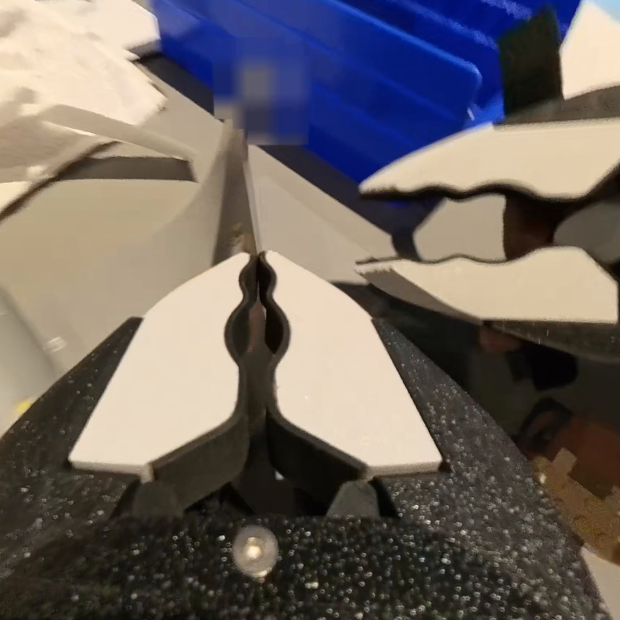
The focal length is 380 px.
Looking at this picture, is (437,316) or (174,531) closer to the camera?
(174,531)

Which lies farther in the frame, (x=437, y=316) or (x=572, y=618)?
(x=437, y=316)

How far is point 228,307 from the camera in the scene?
97 millimetres

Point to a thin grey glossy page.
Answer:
(233,187)

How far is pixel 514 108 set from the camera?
18.5 centimetres

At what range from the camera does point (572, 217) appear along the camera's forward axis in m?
0.177

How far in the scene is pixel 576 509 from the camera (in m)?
0.161

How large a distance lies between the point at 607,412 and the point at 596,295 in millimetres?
122

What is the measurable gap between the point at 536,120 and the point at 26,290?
0.800ft

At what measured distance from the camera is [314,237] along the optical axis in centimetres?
25.1

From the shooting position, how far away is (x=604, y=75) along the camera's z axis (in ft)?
1.284

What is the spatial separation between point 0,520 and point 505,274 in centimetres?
16.3

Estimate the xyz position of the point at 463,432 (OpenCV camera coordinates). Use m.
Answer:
(0.026, 0.021, 0.074)

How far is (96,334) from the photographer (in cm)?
18.0

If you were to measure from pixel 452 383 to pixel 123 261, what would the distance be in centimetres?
18.9

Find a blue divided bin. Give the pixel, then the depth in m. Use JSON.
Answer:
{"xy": [322, 4], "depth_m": 0.213}

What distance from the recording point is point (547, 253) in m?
0.153

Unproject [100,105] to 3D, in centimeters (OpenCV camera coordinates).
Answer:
(-14.9, -14.6, 24.5)
